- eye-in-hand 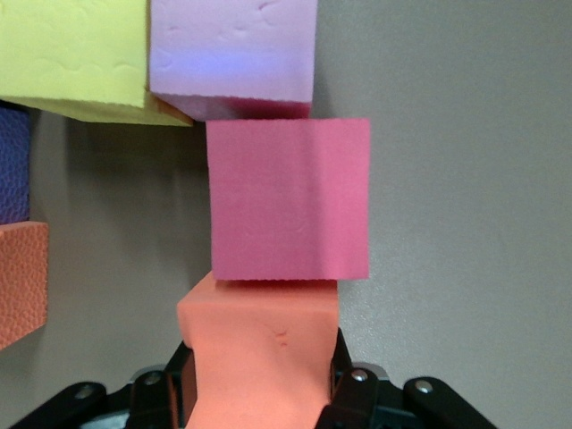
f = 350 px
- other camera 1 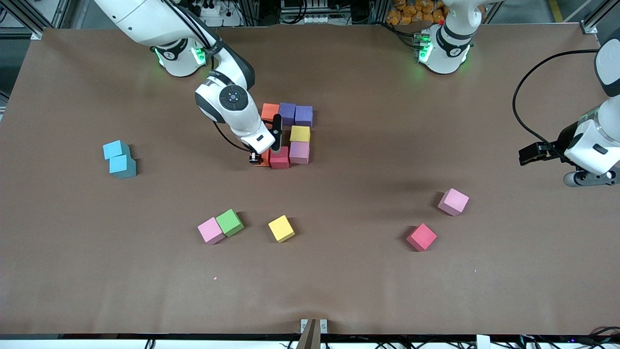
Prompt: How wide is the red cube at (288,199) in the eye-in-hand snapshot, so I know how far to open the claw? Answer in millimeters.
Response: 57 millimeters

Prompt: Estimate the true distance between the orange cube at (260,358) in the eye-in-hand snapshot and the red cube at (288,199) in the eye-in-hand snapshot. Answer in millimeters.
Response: 60 millimeters

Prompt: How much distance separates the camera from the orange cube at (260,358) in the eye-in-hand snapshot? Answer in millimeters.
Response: 128 millimeters

